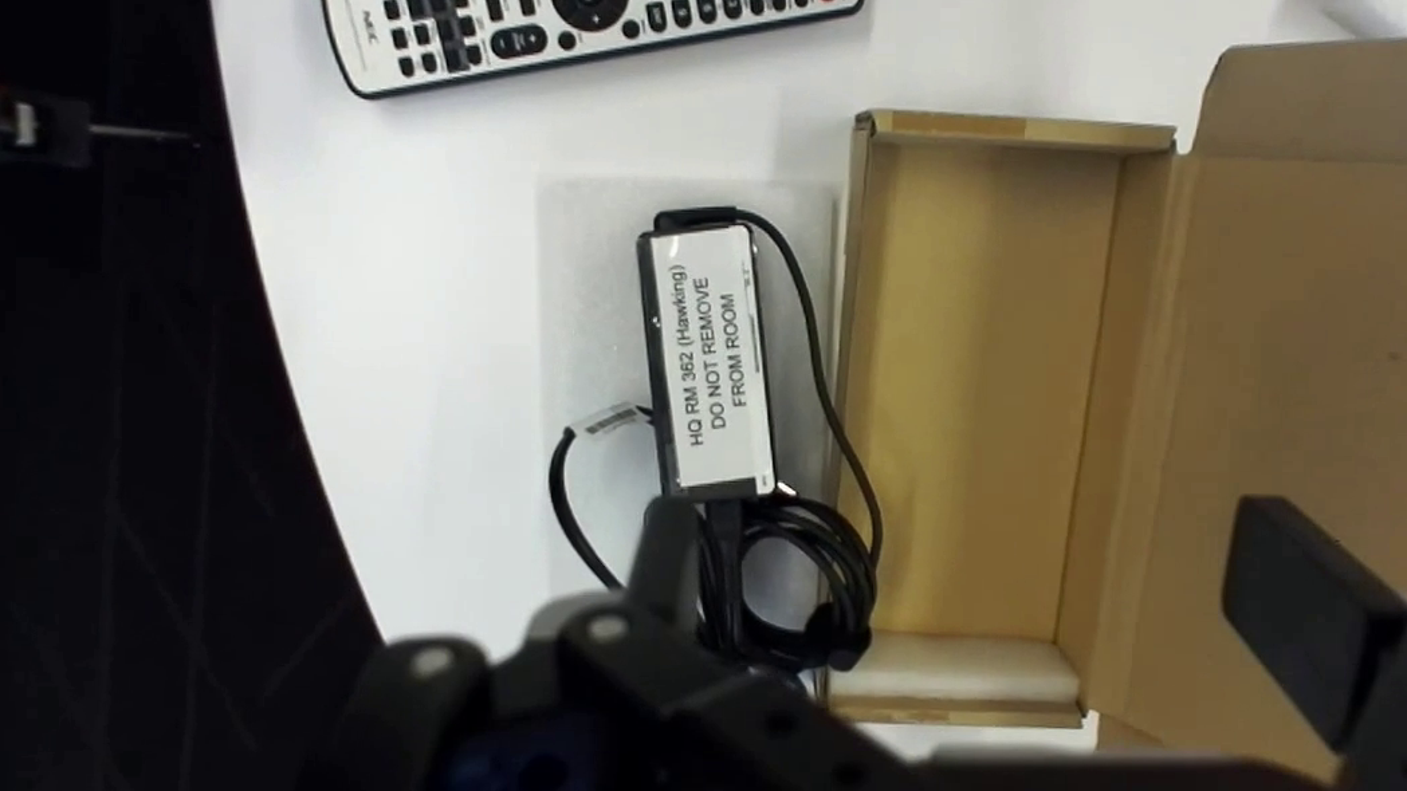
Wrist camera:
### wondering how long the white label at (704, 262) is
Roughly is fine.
~4 inches.

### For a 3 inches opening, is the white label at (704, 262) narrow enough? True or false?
True.

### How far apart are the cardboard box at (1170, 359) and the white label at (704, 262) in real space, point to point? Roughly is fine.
~7 inches.

